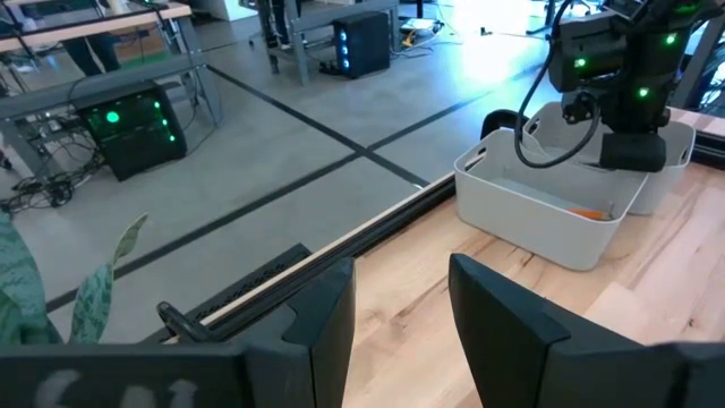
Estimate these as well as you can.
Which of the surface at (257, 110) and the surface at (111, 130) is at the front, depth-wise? surface at (111, 130)
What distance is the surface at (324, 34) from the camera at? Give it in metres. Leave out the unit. 3.43
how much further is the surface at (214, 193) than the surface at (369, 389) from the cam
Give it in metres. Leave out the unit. 1.75
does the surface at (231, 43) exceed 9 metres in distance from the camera No
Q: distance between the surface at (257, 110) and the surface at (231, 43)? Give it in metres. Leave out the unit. 2.31
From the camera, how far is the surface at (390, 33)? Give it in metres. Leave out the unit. 3.46
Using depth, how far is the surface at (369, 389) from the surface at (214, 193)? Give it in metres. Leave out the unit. 1.96
